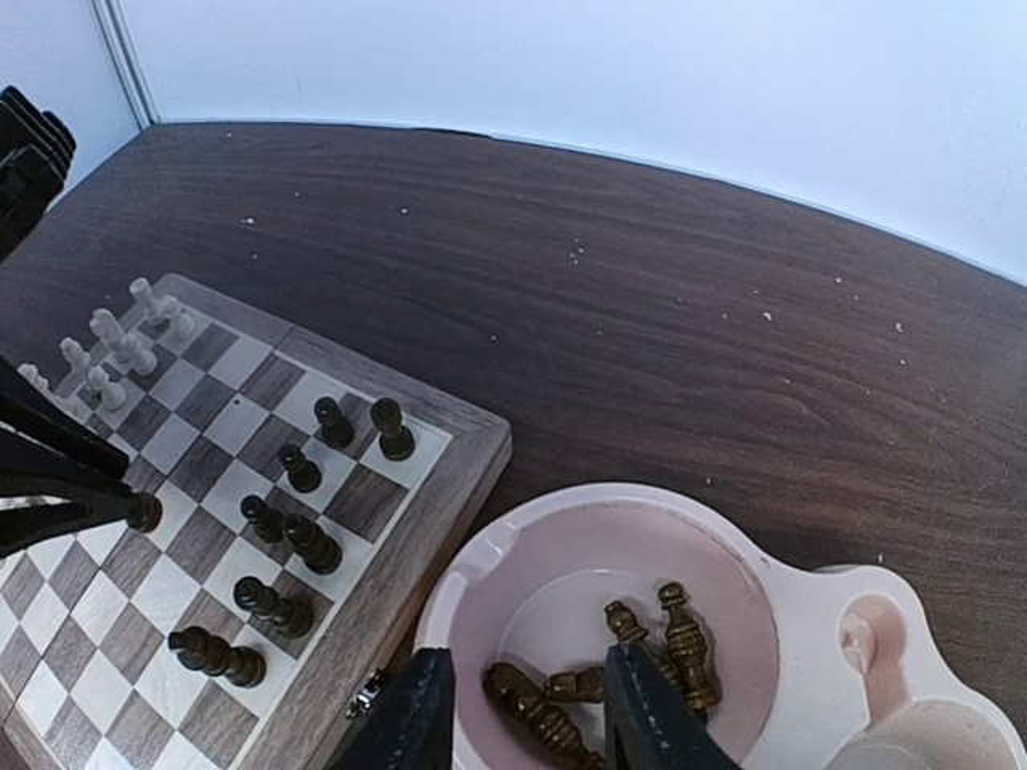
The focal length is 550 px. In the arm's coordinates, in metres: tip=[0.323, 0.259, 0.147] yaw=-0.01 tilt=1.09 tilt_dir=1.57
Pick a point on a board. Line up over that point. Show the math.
Board: at (93, 600)
Spot straight below the gripper: (539, 713)
Error right in the picture ≈ -0.216 m
Error up in the picture ≈ 0.025 m
Picture right, in the arm's axes = (cos(yaw), sin(yaw)) = (cos(-0.01), sin(-0.01)) = (1.000, -0.010)
Picture up, in the arm's axes = (-sin(yaw), cos(yaw)) = (0.010, 1.000)
Move = error right × picture right + error up × picture up = -0.216 × (1.000, -0.010) + 0.025 × (0.010, 1.000) = (-0.216, 0.027) m
Goal = tip + move = (0.323, 0.259) + (-0.216, 0.027) = (0.107, 0.286) m
Length of the move = √((-0.216)² + 0.027²) = 0.218 m
Lined up before the move (within 0.02 m)? 0.218 ≥ 0.02, so no
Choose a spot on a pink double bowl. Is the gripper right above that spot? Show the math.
Pink double bowl: at (832, 672)
Spot straight below the gripper: (539, 713)
Error right in the picture ≈ 0.110 m
Error up in the picture ≈ -0.001 m
Picture right, in the arm's axes = (cos(yaw), sin(yaw)) = (cos(-0.01), sin(-0.01)) = (1.000, -0.010)
Picture up, in the arm's axes = (-sin(yaw), cos(yaw)) = (0.010, 1.000)
Move = error right × picture right + error up × picture up = 0.110 × (1.000, -0.010) + (-0.001) × (0.010, 1.000) = (0.110, -0.002) m
Goal = tip + move = (0.323, 0.259) + (0.110, -0.002) = (0.433, 0.257) m
Length of the move = √(0.110² + (-0.002)²) = 0.110 m
Lined up (within 0.02 m)? 0.110 ≥ 0.02, so no
